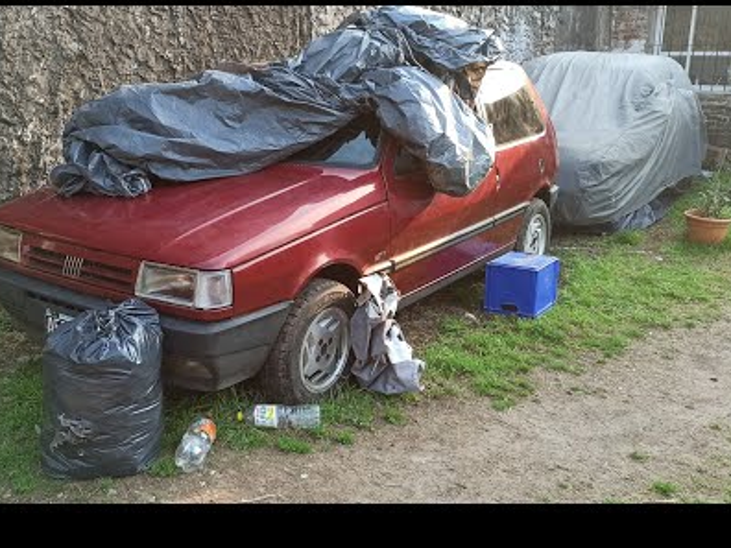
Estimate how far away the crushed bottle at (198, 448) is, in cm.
373.6
